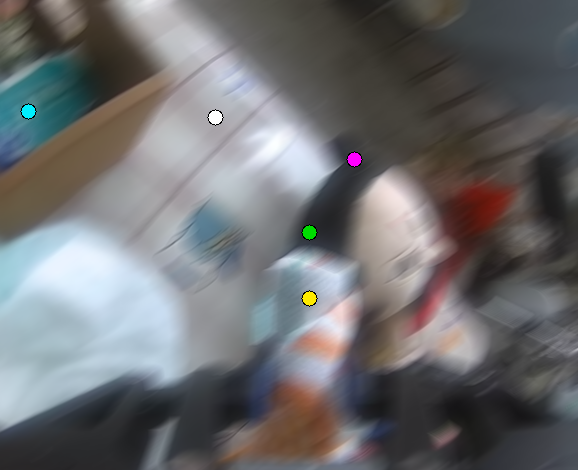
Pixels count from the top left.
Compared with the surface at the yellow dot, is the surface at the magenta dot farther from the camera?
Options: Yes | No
Yes
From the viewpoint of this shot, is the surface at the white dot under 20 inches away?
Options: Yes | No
Yes
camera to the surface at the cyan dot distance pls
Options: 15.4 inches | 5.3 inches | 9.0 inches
9.0 inches
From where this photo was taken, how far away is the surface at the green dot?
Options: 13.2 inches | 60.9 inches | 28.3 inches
13.2 inches
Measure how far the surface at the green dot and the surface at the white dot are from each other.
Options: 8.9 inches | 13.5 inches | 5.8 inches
5.8 inches
